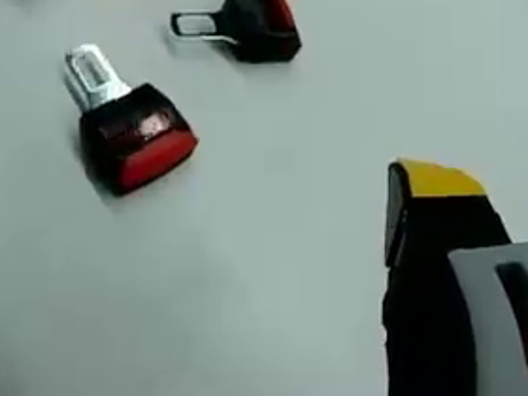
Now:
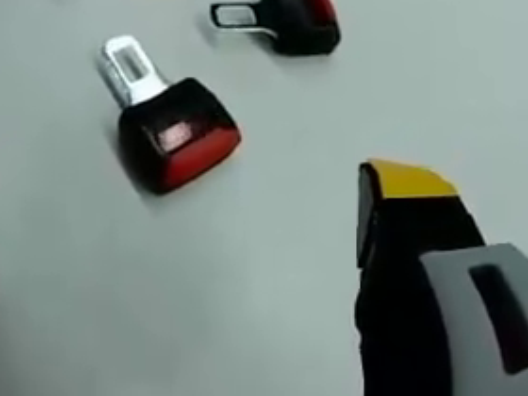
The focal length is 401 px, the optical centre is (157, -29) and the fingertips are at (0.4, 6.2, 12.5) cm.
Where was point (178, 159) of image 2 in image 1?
[134, 161]
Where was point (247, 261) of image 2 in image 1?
[207, 260]
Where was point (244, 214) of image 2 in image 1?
[202, 214]
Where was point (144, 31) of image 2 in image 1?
[107, 39]
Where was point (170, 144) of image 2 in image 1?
[127, 147]
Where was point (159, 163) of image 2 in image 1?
[117, 165]
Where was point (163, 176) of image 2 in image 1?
[121, 178]
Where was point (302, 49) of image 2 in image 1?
[262, 56]
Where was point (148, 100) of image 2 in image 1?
[105, 105]
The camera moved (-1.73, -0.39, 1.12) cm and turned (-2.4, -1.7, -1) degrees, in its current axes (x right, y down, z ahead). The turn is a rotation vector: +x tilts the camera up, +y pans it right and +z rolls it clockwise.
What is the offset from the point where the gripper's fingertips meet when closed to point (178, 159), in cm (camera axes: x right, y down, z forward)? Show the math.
Same point in image 1: (134, 161)
Lens distortion: too large to triangulate
Estimated depth ≈ 17.2 cm
Right of the camera ≈ 1.0 cm
Down from the camera ≈ 8.8 cm
Offset = (right, down, depth) - fingertips = (1.0, 8.8, 17.2) - (0.4, 6.2, 12.5) = (0.6, 2.6, 4.7) cm
Between the fingers? no
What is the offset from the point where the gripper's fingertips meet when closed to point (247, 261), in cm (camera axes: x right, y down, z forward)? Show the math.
Same point in image 1: (207, 260)
Lens distortion: too large to triangulate
Estimated depth ≈ 15.9 cm
Right of the camera ≈ 4.5 cm
Down from the camera ≈ 14.6 cm
Offset = (right, down, depth) - fingertips = (4.5, 14.6, 15.9) - (0.4, 6.2, 12.5) = (4.1, 8.4, 3.4) cm
Between the fingers? no
